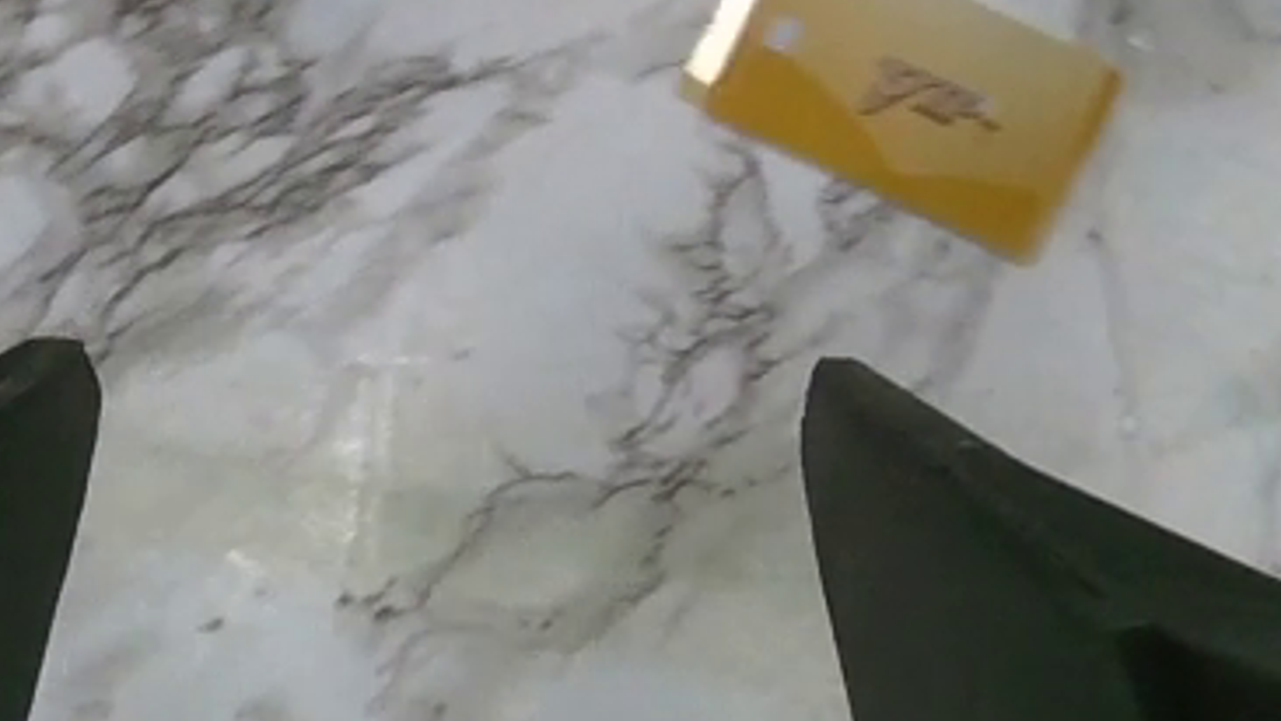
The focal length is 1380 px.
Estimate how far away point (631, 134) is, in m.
0.34
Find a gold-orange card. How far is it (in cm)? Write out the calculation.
Location: (845, 57)
Edge pixels: (723, 1), (1078, 167)
Size in pixels = √((1078 - 723)² + (167 - 1)²) = 392 px
Actual size ≈ 9.6 cm
Depth = focal length × actual size / size in pixels = 1380 × 9.6 / 392 = 33.8 cm
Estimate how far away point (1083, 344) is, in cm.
33.0
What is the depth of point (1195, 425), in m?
0.33
